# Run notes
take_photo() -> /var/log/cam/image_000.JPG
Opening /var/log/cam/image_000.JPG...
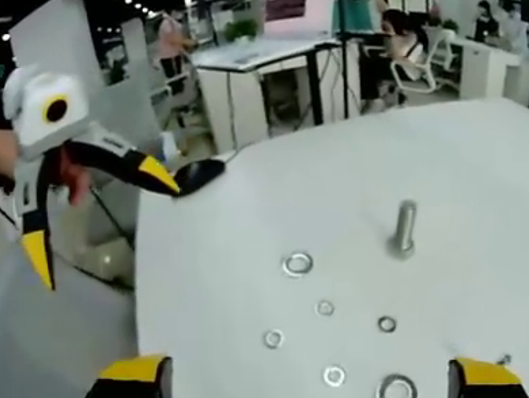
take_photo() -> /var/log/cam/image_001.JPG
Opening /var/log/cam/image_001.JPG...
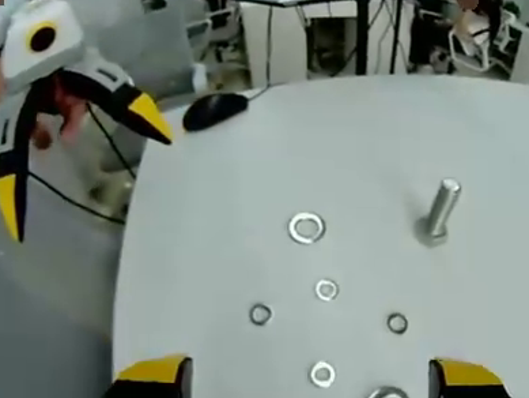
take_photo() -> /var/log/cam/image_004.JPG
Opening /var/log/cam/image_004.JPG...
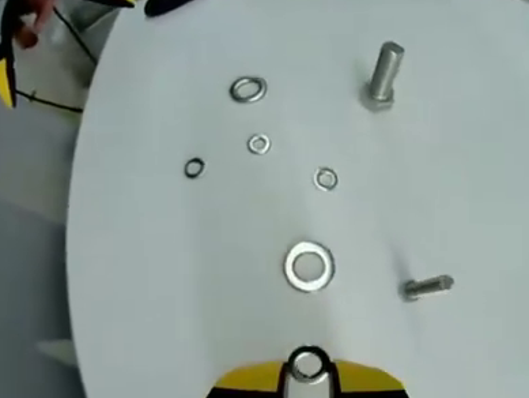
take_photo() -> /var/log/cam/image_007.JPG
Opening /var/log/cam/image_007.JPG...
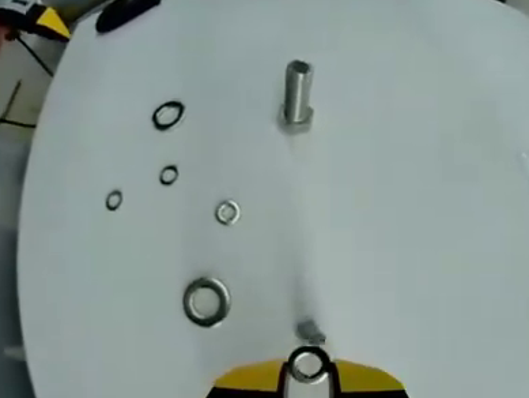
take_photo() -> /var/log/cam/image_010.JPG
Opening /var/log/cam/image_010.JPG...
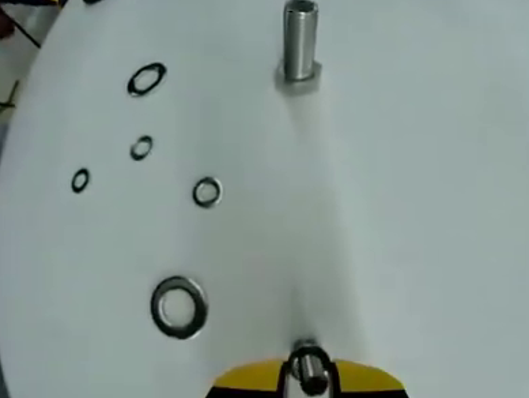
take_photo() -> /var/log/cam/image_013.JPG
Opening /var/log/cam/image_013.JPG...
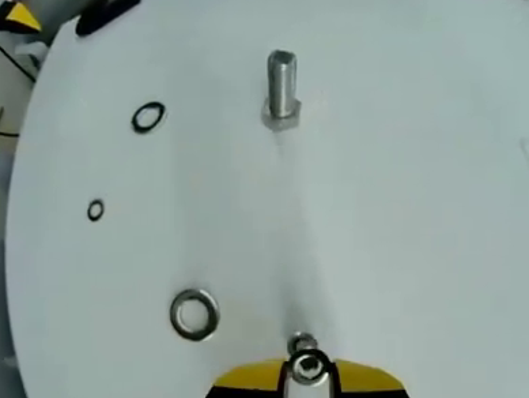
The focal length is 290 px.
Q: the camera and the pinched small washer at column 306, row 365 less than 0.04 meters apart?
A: No
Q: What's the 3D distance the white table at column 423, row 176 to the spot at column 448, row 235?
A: About 0.052 meters
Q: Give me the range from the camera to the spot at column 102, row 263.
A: About 0.198 meters
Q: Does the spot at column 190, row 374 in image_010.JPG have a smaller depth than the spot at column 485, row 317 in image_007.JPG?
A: Yes
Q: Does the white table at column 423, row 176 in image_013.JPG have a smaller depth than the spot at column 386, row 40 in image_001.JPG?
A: Yes
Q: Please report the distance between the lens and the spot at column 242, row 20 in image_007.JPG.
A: About 0.319 meters
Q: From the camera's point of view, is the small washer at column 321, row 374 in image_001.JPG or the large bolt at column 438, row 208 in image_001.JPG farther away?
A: The large bolt
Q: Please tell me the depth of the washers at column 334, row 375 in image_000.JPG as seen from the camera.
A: About 0.204 meters
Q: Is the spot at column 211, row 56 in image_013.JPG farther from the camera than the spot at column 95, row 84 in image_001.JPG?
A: Yes
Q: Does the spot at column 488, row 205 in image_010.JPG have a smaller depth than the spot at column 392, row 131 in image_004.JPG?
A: Yes
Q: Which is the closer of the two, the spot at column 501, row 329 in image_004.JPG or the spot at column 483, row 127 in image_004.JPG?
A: The spot at column 501, row 329 in image_004.JPG
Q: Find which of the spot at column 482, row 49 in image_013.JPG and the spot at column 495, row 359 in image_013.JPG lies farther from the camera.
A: The spot at column 482, row 49 in image_013.JPG
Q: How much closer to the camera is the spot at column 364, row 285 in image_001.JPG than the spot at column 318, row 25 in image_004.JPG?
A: 0.083 meters
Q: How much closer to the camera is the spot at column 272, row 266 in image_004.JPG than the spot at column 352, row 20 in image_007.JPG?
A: 0.120 meters
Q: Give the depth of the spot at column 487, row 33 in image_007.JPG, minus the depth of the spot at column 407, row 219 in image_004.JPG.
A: 0.140 meters
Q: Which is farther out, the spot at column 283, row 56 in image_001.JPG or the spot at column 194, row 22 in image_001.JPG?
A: The spot at column 194, row 22 in image_001.JPG
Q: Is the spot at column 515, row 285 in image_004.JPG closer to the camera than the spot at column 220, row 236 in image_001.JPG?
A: Yes
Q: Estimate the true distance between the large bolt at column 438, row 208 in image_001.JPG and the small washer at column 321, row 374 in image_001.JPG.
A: About 0.160 meters
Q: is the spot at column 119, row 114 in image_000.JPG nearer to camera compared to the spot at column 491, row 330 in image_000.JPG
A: No
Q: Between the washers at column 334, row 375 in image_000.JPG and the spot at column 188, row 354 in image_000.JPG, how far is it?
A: About 0.142 meters
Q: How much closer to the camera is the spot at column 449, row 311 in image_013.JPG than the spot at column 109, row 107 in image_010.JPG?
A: 0.034 meters
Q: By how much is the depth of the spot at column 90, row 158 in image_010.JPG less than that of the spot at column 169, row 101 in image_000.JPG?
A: 2.391 meters
